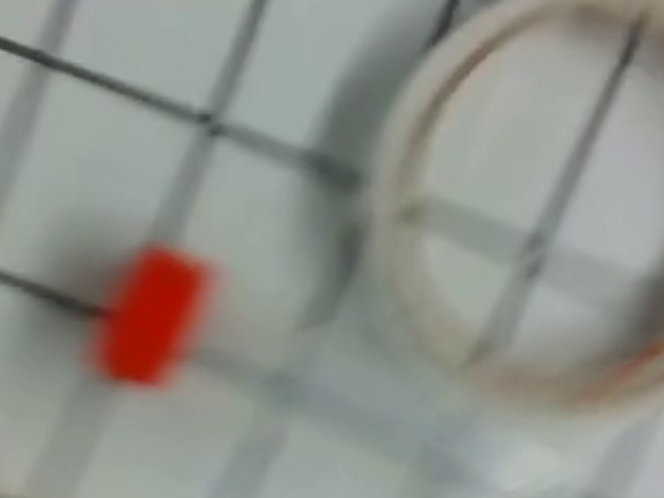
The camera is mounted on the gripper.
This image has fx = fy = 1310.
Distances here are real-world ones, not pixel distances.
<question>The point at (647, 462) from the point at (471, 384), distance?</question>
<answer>Approximately 4.5 cm</answer>
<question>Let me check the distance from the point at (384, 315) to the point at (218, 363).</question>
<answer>Approximately 3.9 cm</answer>
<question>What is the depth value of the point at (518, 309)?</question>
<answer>Approximately 29.8 cm</answer>
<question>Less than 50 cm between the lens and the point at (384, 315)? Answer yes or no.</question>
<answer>Yes</answer>
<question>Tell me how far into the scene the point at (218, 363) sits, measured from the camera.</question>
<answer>Approximately 29.0 cm</answer>
